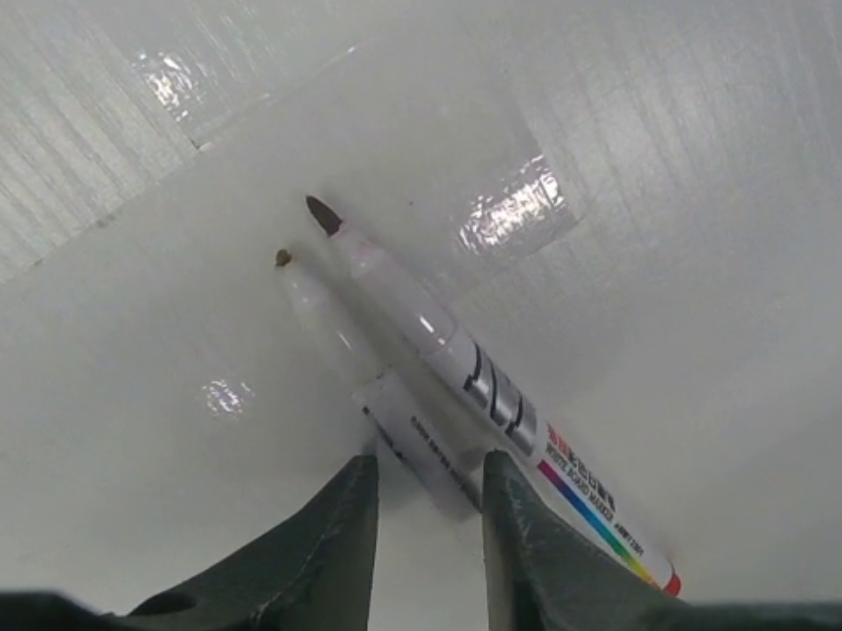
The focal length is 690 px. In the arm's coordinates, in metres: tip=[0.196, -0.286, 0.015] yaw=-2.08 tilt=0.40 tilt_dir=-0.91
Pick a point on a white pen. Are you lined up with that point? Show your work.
White pen: at (445, 345)
Where the gripper would land: (430, 465)
Error right in the picture ≈ 0.003 m
Error up in the picture ≈ 0.029 m
Picture right, in the arm's axes = (cos(yaw), sin(yaw)) = (cos(-2.08), sin(-2.08)) = (-0.487, -0.873)
Picture up, in the arm's axes = (-sin(yaw), cos(yaw)) = (0.873, -0.487)
Move = error right × picture right + error up × picture up = 0.003 × (-0.487, -0.873) + 0.029 × (0.873, -0.487) = (0.024, -0.017) m
New position = tip + move = (0.196, -0.286) + (0.024, -0.017) = (0.220, -0.303) m
Distance to move = √(0.024² + (-0.017)²) = 0.029 m
Lined up (within 0.02 m)? 0.029 ≥ 0.02, so no
